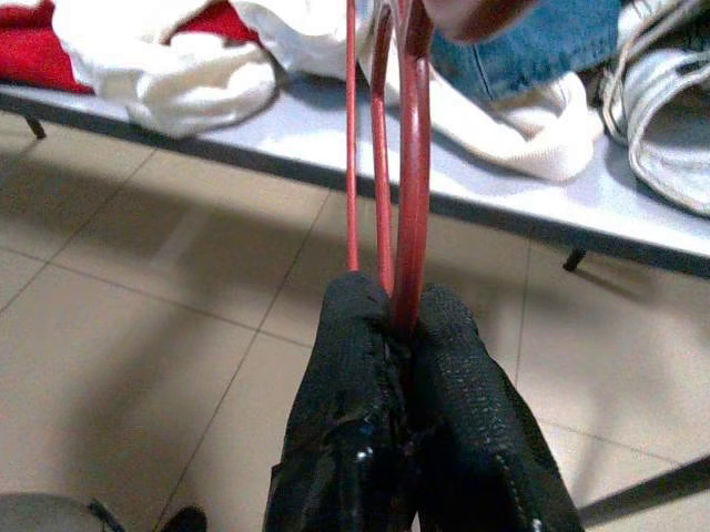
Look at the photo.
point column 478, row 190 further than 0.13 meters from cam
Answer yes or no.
yes
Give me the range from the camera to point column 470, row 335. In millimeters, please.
Close to 71 millimeters.
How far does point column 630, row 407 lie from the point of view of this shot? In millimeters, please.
Estimated at 853 millimeters.
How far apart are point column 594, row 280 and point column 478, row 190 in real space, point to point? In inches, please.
They're about 36.3 inches apart.
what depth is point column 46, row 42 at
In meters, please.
Depth: 0.275 meters.
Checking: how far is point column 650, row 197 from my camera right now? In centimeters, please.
22.6 centimeters, roughly.
